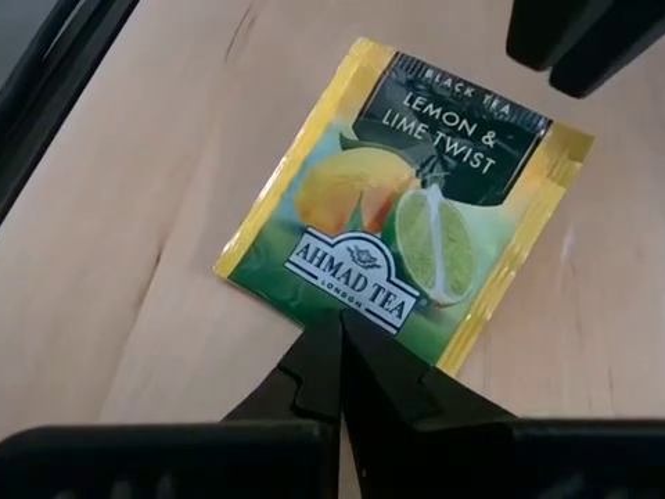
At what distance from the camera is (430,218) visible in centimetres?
12.4

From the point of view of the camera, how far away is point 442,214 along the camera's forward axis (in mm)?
124

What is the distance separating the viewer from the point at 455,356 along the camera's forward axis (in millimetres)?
116

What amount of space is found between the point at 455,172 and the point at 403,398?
0.079 m

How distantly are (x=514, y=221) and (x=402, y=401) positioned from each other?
76 mm

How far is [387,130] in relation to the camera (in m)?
0.131

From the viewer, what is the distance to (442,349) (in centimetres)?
11.7

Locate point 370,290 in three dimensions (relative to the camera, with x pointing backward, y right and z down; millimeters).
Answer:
(-122, 10, 11)

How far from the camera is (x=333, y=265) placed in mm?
124

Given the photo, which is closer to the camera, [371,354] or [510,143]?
[371,354]

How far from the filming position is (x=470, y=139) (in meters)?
0.129

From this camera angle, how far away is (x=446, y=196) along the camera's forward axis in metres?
0.125

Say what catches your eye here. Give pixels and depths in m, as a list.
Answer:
- yellow-green tea sachet (406, 208): 0.125 m

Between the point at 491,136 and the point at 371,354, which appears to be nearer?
the point at 371,354

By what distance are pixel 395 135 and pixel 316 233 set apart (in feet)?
0.119

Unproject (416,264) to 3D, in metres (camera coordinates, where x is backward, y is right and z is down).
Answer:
(-0.121, 0.022, 0.004)
